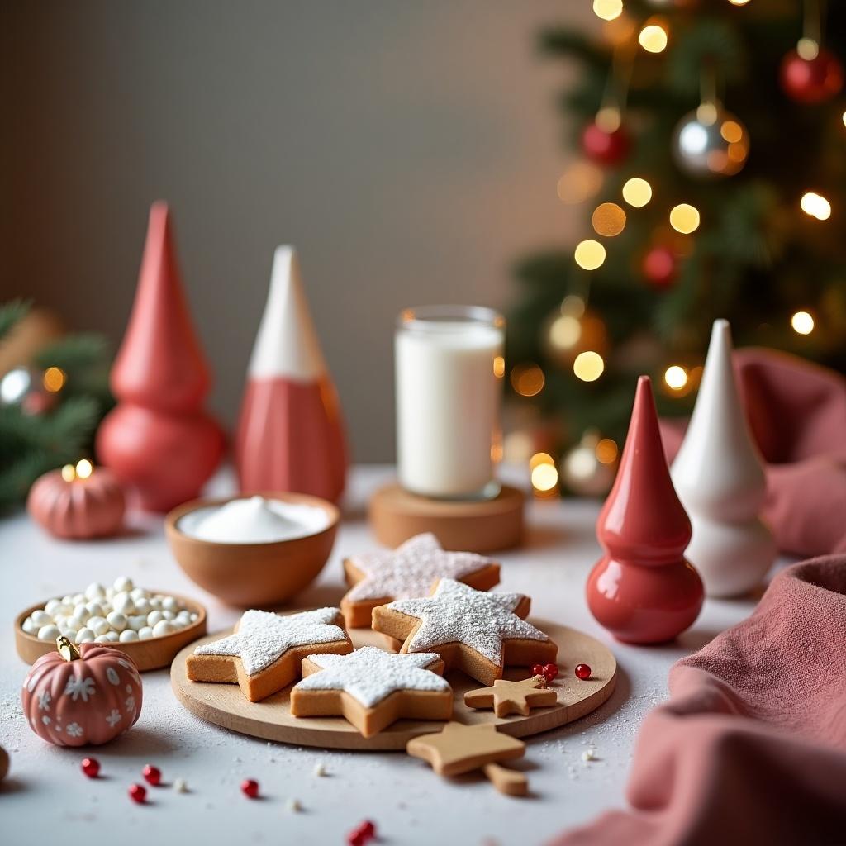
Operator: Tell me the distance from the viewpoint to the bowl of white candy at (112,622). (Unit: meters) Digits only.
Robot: 0.871
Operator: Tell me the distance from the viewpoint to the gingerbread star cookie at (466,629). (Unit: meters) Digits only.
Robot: 0.832
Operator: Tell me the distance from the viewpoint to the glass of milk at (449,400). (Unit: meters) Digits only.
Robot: 1.049
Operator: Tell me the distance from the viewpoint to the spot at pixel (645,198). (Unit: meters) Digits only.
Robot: 1.373
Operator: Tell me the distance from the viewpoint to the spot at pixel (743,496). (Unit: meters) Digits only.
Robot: 0.946
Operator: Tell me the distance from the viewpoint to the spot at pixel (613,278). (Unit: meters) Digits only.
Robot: 1.415
